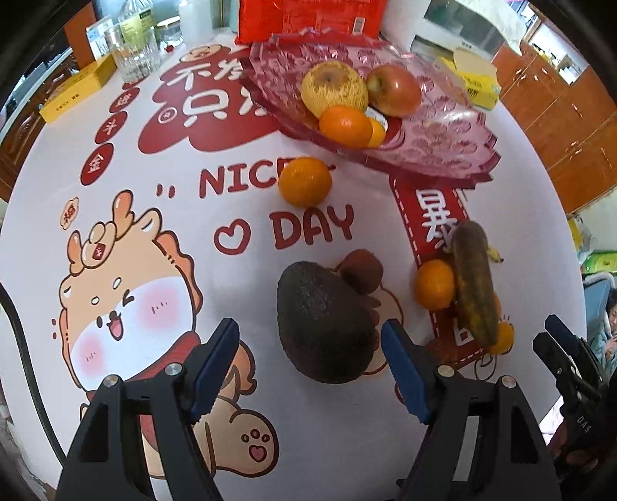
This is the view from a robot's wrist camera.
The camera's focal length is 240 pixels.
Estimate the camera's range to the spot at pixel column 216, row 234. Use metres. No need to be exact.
0.18 m.

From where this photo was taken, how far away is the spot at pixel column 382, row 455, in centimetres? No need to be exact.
14 cm.

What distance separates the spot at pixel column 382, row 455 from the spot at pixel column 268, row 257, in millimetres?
196 mm.

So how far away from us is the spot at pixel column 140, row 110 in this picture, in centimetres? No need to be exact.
21 cm.

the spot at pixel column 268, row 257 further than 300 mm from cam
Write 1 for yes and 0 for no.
0

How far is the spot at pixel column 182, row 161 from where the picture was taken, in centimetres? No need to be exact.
19 cm.

